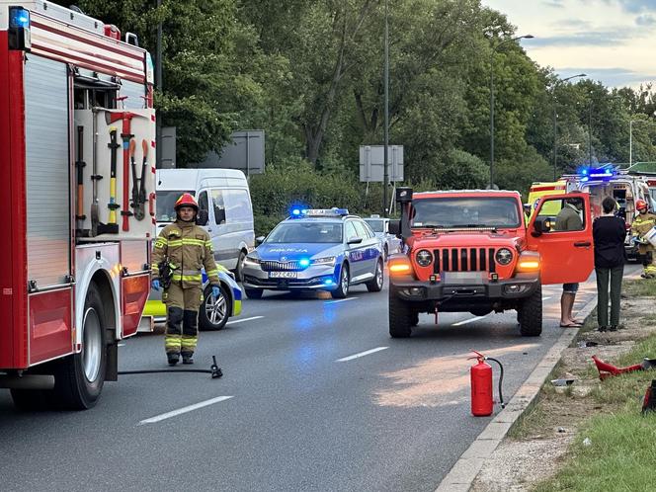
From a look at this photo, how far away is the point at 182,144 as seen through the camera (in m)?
38.5

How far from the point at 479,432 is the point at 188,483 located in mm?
2724

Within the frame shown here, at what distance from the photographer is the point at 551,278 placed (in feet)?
60.8

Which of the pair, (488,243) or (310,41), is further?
(310,41)

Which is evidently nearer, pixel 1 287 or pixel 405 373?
pixel 1 287

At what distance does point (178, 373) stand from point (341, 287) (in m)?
12.3

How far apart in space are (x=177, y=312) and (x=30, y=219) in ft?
15.2

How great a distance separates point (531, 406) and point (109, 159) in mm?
3824

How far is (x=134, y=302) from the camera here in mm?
12492

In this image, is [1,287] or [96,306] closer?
[1,287]

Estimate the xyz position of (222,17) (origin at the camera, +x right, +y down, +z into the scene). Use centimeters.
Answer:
(-283, -614, 3747)

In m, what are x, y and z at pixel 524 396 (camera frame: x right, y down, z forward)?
(1.59, 1.22, 11.28)

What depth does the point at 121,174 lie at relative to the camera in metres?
11.0

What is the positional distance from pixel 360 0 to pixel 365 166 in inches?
611

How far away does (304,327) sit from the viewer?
64.9 feet

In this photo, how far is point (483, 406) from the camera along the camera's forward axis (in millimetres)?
10781

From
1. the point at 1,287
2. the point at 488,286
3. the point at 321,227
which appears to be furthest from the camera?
the point at 321,227

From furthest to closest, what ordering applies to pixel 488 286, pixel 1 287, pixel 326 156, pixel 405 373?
pixel 326 156 → pixel 488 286 → pixel 405 373 → pixel 1 287

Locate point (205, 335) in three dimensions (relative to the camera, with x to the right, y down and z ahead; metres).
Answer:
(-1.63, 1.18, 18.45)

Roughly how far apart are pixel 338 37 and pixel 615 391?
59.5 m

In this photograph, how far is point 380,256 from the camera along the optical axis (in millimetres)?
29188

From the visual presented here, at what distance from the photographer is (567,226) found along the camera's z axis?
736 inches

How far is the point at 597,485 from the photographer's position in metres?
7.18
